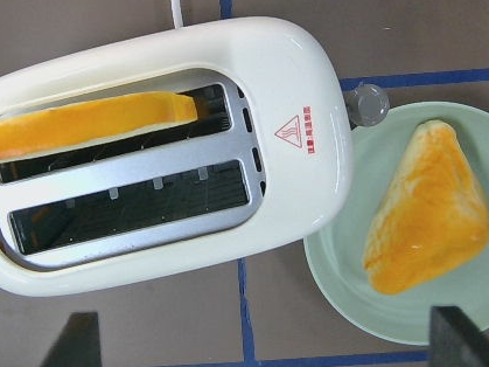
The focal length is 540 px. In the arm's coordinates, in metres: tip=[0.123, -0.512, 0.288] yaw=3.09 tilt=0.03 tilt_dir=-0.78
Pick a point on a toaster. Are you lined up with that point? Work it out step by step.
Toaster: at (230, 185)
Spot straight below the gripper: (250, 215)
Error right in the image ≈ -0.011 m
Error up in the image ≈ 0.009 m
Image right, in the arm's axes = (cos(yaw), sin(yaw)) = (cos(3.09), sin(3.09)) = (-0.999, 0.052)
Image up, in the arm's axes = (-sin(yaw), cos(yaw)) = (-0.052, -0.999)
Move = error right × image right + error up × image up = -0.011 × (-0.999, 0.052) + 0.009 × (-0.052, -0.999) = (0.011, -0.010) m
Target = tip + move = (0.123, -0.512) + (0.011, -0.010) = (0.134, -0.522) m
Distance to move = √(0.011² + (-0.010)²) = 0.015 m
Lined up (within 0.02 m)? 0.015 < 0.02, so yes
